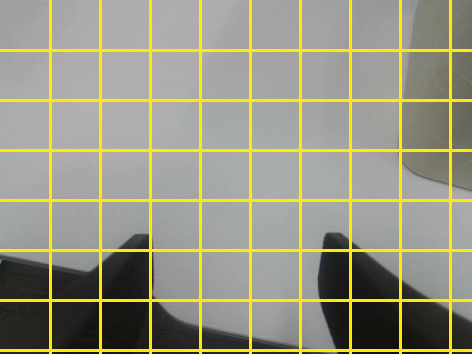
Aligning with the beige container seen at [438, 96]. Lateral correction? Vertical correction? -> 17.6 cm right, 1.3 cm up
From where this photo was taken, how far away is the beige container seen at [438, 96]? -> about 31.7 cm
